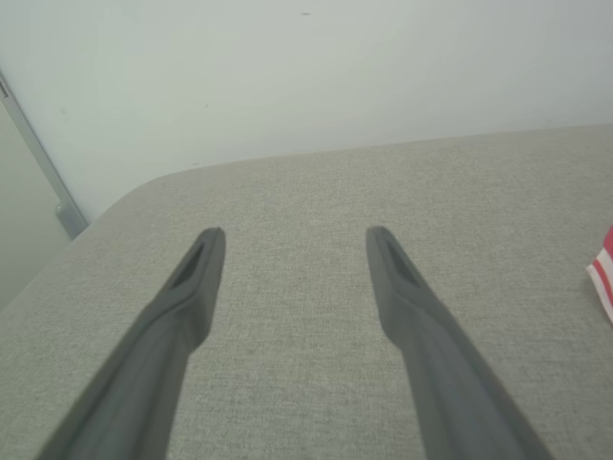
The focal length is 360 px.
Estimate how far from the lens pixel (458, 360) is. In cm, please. 6.6 centimetres
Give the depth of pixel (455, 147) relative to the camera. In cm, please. 42.8 centimetres
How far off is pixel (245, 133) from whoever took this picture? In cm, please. 68.2 centimetres
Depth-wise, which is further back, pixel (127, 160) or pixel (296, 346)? pixel (127, 160)
